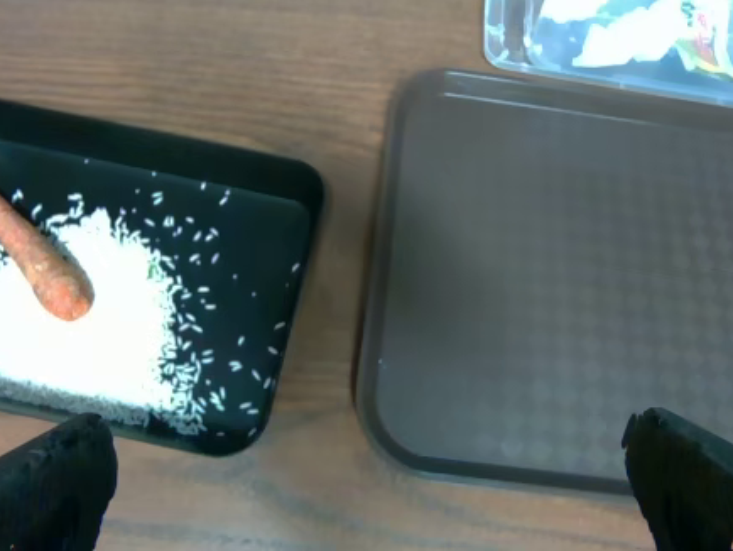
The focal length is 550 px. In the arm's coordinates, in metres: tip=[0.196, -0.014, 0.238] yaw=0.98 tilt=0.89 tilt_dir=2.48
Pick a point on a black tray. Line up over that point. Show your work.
Black tray: pixel (639, 261)
Where the gripper would land: (327, 482)
Gap right in the image ~ 0.219 m
Gap up in the image ~ 0.148 m
Image right, in the arm's axes = (cos(yaw), sin(yaw)) = (cos(0.98), sin(0.98)) = (0.557, 0.830)
Image up, in the arm's axes = (-sin(yaw), cos(yaw)) = (-0.830, 0.557)
Move = gap right * image right + gap up * image up = 0.219 * (0.557, 0.830) + 0.148 * (-0.830, 0.557) = (-0.001, 0.264) m
Goal = tip + move = (0.196, -0.014) + (-0.001, 0.264) = (0.195, 0.250) m
Length of the move = sqrt((-0.001)**2 + 0.264**2) = 0.264 m
Lined up before moving (within 0.02 m)? 0.264 >= 0.02, so no
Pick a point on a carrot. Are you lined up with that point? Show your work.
Carrot: pixel (56, 279)
Where the gripper would land: (327, 482)
Gap right in the image ~ -0.165 m
Gap up in the image ~ 0.108 m
Image right, in the arm's axes = (cos(yaw), sin(yaw)) = (cos(0.98), sin(0.98)) = (0.557, 0.830)
Image up, in the arm's axes = (-sin(yaw), cos(yaw)) = (-0.830, 0.557)
Move = gap right * image right + gap up * image up = -0.165 * (0.557, 0.830) + 0.108 * (-0.830, 0.557) = (-0.182, -0.077) m
Goal = tip + move = (0.196, -0.014) + (-0.182, -0.077) = (0.014, -0.091) m
Length of the move = sqrt((-0.182)**2 + (-0.077)**2) = 0.198 m
Lined up (within 0.02 m)? 0.198 >= 0.02, so no
